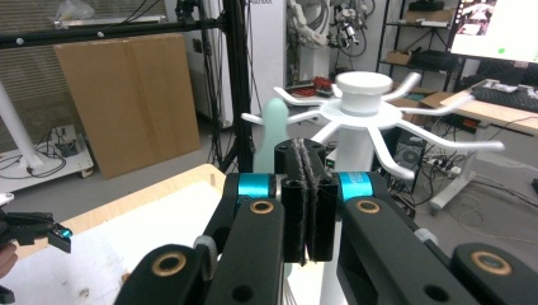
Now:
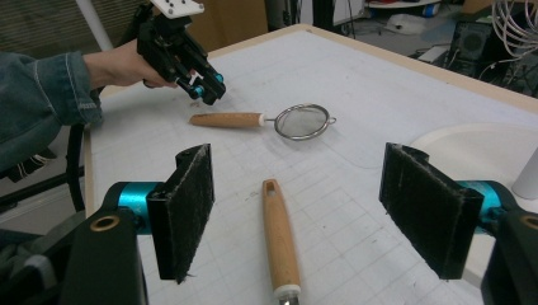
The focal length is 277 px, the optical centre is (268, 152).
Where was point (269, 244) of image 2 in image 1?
out of view
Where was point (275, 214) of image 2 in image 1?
out of view
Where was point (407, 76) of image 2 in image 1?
hidden
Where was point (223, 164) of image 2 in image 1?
out of view
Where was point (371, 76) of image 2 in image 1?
hidden
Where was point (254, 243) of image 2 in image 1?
out of view
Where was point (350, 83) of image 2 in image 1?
hidden
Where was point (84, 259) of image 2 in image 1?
on the gripper
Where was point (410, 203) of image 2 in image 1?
on the gripper
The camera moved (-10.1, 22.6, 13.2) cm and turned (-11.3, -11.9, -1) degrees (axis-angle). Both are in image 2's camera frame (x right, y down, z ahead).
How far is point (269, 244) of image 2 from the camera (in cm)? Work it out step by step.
In image 1: out of view, so can't triangulate
Estimated depth: about 23.2 cm
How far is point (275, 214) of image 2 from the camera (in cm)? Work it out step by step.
In image 1: out of view, so can't triangulate
Estimated depth: about 25.2 cm
